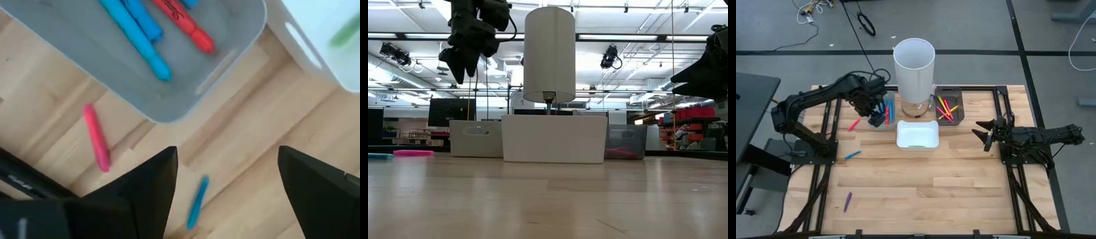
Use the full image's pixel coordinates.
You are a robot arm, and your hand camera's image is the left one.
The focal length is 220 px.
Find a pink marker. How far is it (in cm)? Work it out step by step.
Pixel: (97, 137)
Edges: (88, 104), (106, 171)
Span in the image = √((106 − 88)² + (171 − 104)²) = 69 px
Actual span ≈ 9.0 cm
Distance = focal length × actual span ÷ span in the image = 220 × 9.0 ÷ 69 = 28.7 cm
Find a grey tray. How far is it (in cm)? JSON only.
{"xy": [161, 97], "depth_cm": 26.1}
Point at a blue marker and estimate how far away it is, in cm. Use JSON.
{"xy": [197, 202], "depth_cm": 31.8}
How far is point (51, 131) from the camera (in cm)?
26.6
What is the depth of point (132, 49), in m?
0.245
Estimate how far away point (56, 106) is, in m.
0.258
